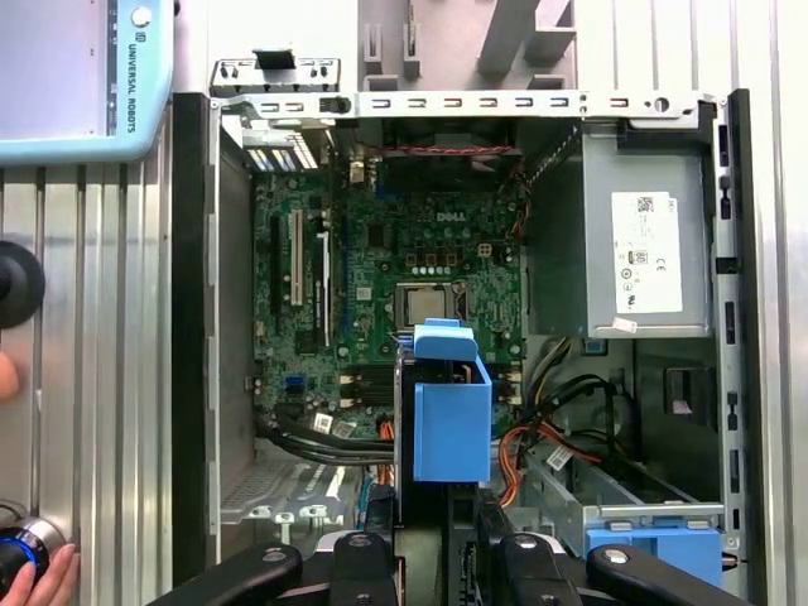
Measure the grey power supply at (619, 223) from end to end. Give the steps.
Real size: about 12.2 cm
Edges: (619, 149), (619, 337)
Size in pixels = 337 - 149 = 188 px
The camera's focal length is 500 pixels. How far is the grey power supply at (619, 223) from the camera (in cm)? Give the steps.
Distance = focal length * real size / size in pixels = 500 * 12.2 / 188 = 32.4 cm
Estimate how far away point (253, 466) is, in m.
0.434
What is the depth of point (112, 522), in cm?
46.6
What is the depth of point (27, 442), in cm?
46.6
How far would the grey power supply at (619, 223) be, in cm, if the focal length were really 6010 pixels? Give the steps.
Distance = focal length * real size / size in pixels = 6010 * 12.2 / 188 = 390.0 cm
